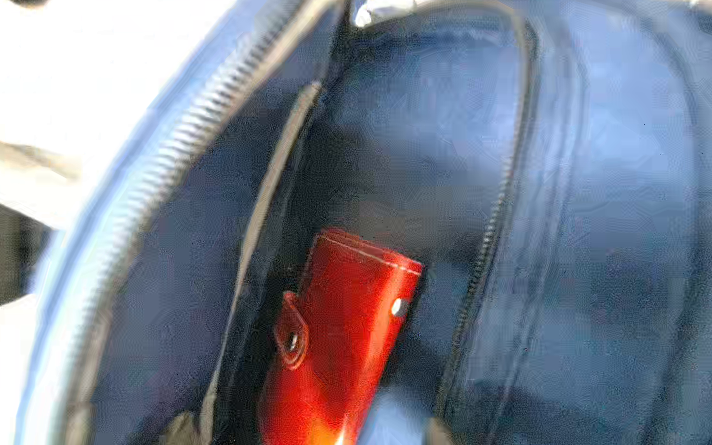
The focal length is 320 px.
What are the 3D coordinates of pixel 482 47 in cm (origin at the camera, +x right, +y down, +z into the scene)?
(3.6, -4.8, 10.5)

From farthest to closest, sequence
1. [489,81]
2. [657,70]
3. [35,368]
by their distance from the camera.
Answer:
[489,81] > [657,70] > [35,368]

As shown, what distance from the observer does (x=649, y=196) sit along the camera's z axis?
81mm

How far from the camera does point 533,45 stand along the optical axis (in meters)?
0.094

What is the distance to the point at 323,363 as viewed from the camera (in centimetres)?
13.4

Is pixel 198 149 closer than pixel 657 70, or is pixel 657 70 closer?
pixel 198 149

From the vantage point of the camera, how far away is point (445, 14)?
113 millimetres

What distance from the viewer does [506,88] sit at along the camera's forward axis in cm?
10.1

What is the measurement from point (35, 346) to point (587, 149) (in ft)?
0.398

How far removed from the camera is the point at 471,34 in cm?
10.7

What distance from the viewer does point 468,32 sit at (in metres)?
0.108

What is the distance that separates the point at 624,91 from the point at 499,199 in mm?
32

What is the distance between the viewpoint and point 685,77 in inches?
3.18

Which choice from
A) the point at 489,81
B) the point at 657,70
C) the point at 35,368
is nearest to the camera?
the point at 35,368

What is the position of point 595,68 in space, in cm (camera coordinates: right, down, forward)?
(5.4, -3.3, 8.6)

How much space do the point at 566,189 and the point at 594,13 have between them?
0.042 metres

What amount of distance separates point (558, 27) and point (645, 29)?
0.055 ft

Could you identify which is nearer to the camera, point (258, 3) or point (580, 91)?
point (258, 3)

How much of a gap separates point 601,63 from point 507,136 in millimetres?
23

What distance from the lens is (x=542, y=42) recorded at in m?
0.092

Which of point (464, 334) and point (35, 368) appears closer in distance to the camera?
point (35, 368)

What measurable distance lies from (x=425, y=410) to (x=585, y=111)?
0.091 m

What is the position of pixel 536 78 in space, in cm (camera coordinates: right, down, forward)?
(4.3, -3.3, 9.0)
